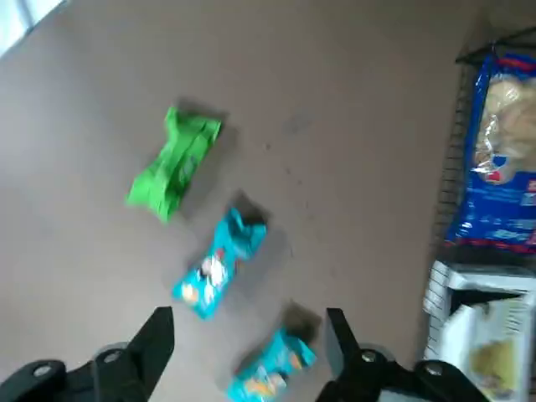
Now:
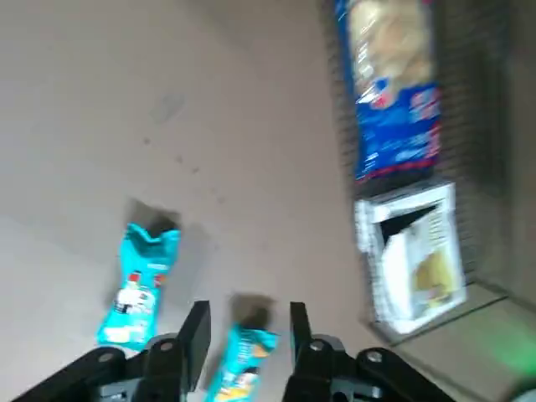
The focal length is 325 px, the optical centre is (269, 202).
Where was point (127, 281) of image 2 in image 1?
[214, 253]
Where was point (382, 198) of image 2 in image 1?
[464, 267]
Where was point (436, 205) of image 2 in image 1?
[522, 295]
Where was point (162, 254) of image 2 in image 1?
[247, 243]
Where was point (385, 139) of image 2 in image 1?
[487, 212]
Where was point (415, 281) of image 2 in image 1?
[473, 361]
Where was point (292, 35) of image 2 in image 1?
[426, 92]
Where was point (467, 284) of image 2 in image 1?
[531, 392]
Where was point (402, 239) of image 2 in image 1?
[472, 313]
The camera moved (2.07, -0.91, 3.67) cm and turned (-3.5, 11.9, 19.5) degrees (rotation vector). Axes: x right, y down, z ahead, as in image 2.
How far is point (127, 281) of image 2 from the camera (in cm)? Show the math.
Same point in image 1: (214, 253)
Lens distortion: small
Corrected for the turn = (214, 253) rotated by (3.5, -11.9, -19.5) degrees = (161, 263)
Shift in x = 161 - 127 = 34 px
Pixels from centre = 161 - 269 = -108 px
Depth = (focal length × move right - pixels from centre × move ahead) / shift = (325 × 2.07 - (-108) × 3.67) / 34 = (672.75 - (-396.36)) / 34 = 1069.11 / 34 = 31.4 cm
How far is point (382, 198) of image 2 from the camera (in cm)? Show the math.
Same point in image 1: (464, 267)
Lens distortion: small
Corrected for the turn = (464, 267) rotated by (3.5, -11.9, -19.5) degrees = (388, 191)
Shift in y = 191 - 198 = -7 px, too small to triangulate
Estimated depth ≈ 36.1 cm
